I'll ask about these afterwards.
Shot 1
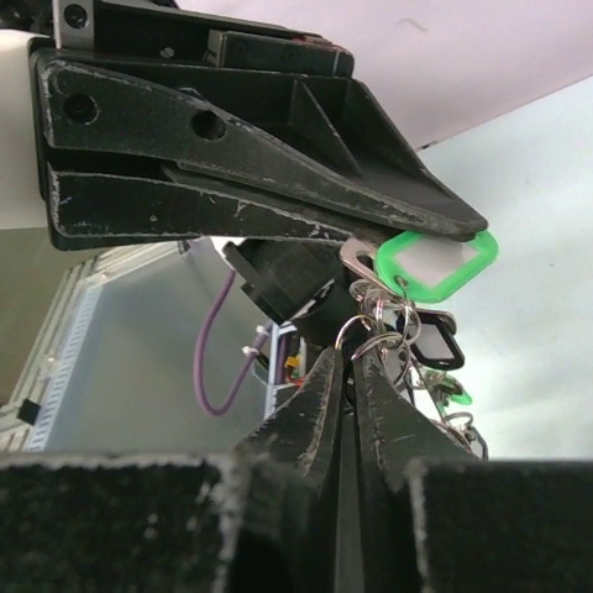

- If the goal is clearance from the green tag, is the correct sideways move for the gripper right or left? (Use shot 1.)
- Left
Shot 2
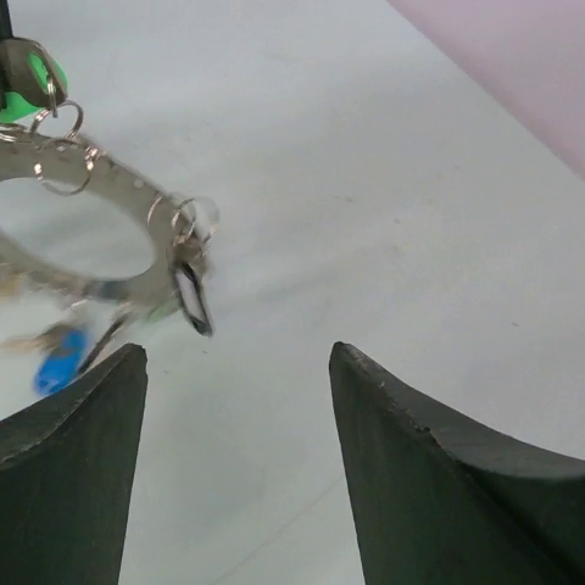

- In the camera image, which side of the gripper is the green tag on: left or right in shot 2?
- Left
